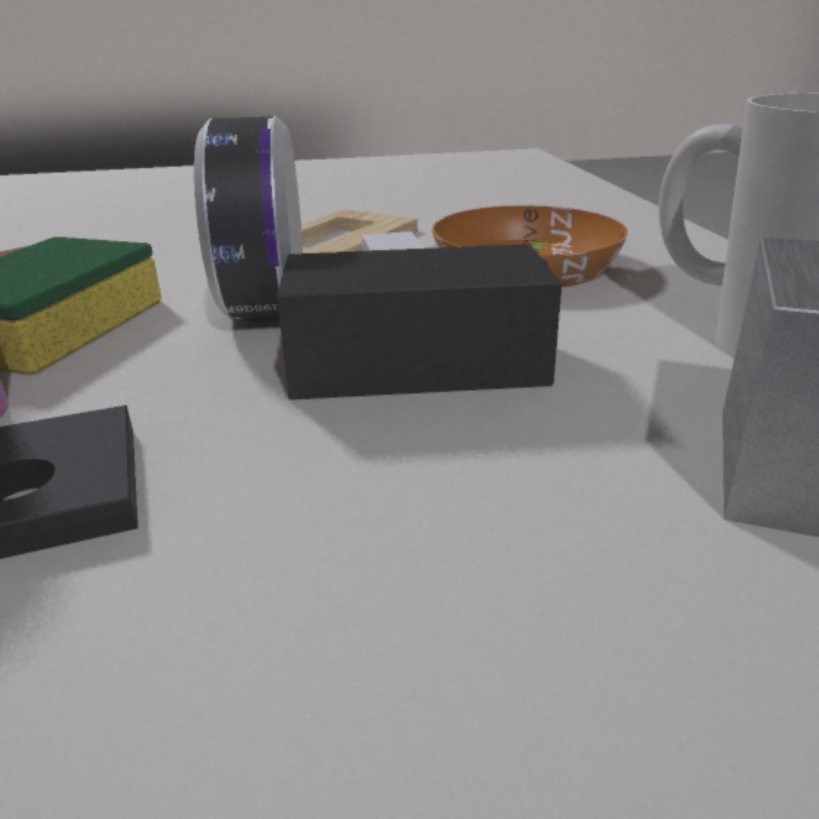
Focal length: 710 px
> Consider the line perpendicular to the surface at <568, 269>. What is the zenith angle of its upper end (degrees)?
64°
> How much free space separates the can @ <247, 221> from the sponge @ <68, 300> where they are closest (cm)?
3.5 centimeters
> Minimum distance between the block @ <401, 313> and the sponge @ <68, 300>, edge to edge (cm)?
8.8 centimeters
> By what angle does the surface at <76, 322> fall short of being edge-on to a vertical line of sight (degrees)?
0°
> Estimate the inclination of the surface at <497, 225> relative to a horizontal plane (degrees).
61°
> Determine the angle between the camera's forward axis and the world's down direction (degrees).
61°
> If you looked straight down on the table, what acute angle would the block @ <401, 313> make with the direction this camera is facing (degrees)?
87°
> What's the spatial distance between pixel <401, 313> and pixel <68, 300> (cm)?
14.5 centimeters
